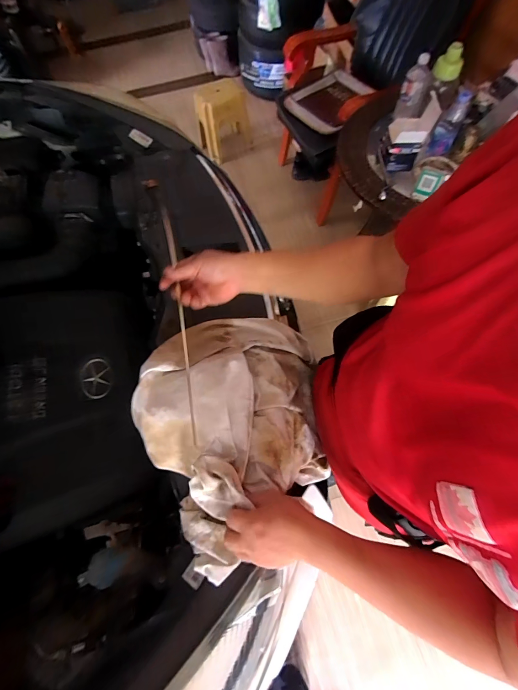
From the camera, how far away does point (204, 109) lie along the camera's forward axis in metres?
1.975

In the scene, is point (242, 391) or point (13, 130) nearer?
point (242, 391)

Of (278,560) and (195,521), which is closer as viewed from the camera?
(278,560)

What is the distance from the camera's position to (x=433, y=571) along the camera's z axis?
0.354 metres

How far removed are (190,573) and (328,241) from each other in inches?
80.95

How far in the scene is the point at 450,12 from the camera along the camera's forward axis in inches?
53.82

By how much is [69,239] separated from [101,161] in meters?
0.395

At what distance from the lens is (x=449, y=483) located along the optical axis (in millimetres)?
244

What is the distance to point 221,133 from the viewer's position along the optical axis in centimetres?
221.4

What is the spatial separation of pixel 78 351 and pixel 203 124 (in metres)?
2.114

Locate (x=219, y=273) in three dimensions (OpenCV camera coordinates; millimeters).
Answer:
(-62, -112, 477)

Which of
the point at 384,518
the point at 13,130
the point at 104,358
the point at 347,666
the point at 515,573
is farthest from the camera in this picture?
the point at 347,666

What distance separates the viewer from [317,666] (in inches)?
43.35

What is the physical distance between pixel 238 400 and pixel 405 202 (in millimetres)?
942

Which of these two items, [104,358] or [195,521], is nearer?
[195,521]

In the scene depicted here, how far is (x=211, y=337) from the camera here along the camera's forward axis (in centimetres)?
59.8

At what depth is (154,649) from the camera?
1.360 ft

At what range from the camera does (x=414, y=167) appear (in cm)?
111.1

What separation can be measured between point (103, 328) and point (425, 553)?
755mm

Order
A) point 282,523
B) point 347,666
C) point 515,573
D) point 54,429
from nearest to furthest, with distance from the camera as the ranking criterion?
point 515,573
point 282,523
point 54,429
point 347,666

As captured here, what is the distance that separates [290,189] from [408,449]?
7.331ft

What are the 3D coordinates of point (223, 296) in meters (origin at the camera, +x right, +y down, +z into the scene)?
(-0.058, -0.078, 0.499)

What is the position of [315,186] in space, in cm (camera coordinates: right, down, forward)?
(40.6, -114.6, 221.2)
